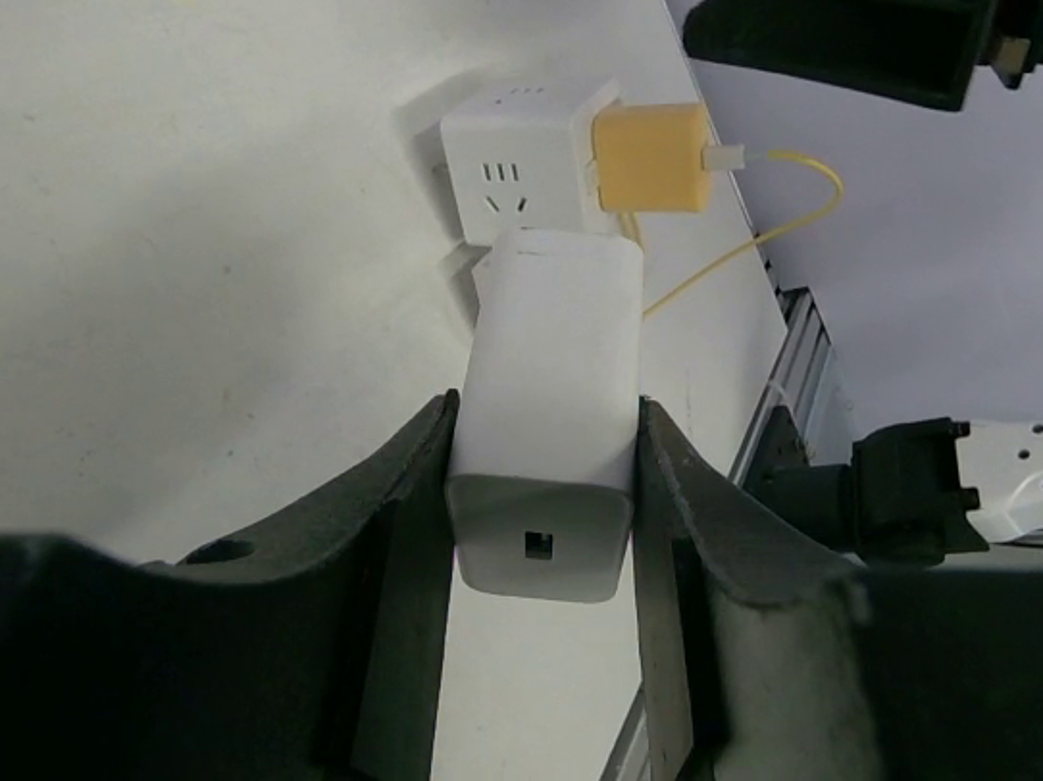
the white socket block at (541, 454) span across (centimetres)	2.9
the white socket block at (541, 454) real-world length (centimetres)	7.1
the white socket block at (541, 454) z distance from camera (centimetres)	12.0
